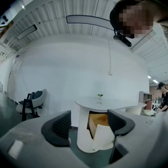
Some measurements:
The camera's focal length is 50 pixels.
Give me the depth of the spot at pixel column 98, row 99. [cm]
84.3

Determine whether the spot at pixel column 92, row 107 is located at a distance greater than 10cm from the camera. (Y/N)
Y

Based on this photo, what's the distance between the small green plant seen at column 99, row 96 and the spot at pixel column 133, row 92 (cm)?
102.6

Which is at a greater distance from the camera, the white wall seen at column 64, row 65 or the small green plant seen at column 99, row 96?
white wall

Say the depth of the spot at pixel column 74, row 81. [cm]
95.4

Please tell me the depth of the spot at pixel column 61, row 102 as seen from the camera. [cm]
89.5

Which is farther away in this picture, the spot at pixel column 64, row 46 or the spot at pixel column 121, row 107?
spot at pixel column 64, row 46

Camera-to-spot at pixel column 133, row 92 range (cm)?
93.4

